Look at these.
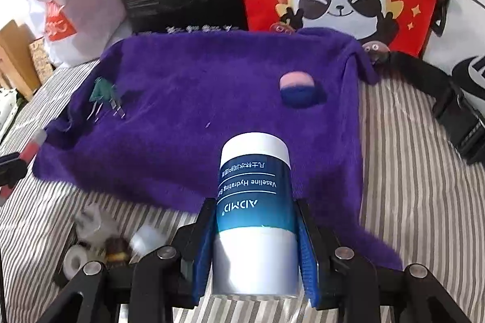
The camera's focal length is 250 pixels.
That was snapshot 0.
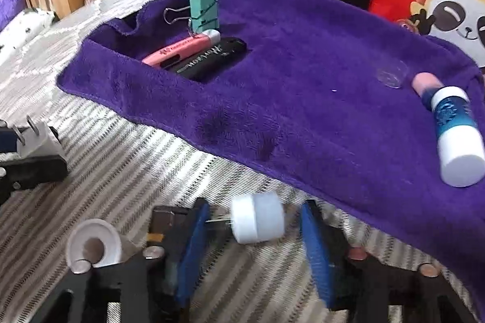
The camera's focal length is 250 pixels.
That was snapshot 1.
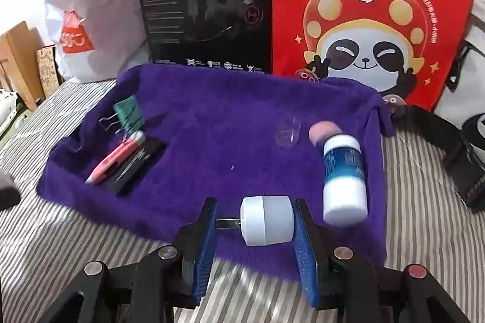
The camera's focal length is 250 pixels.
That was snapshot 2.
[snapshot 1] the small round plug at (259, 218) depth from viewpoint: 10.4 cm
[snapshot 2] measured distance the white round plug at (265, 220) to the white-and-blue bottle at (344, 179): 10.7 cm
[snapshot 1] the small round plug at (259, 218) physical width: 2.5 cm
